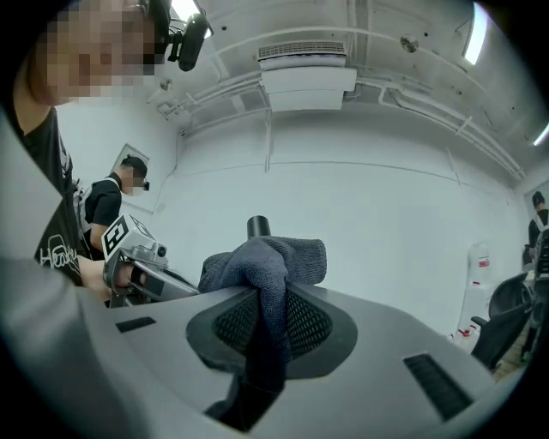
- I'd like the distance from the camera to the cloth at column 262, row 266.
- approx. 9 centimeters
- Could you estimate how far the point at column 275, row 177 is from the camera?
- approx. 134 centimeters
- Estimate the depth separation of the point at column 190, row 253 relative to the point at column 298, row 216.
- approx. 19 centimeters
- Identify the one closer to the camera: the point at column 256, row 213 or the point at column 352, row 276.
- the point at column 352, row 276
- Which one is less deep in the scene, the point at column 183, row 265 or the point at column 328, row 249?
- the point at column 328, row 249
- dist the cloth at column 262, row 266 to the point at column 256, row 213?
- approx. 120 centimeters
